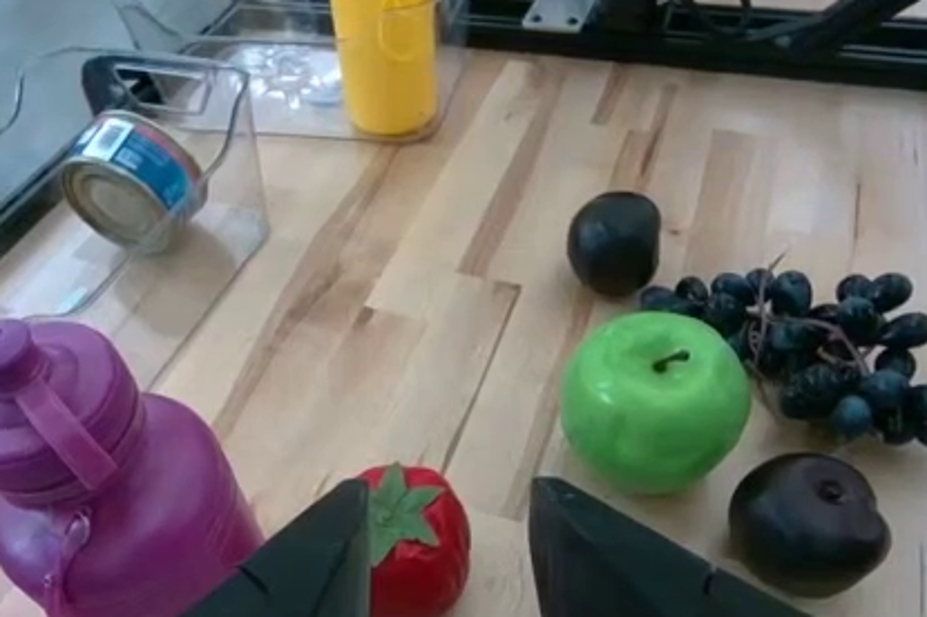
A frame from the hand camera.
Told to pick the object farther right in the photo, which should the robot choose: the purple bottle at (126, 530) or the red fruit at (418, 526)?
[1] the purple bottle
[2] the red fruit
[2]
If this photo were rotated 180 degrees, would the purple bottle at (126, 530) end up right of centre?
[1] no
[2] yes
[2]
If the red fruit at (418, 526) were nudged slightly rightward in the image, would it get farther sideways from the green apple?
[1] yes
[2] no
[2]
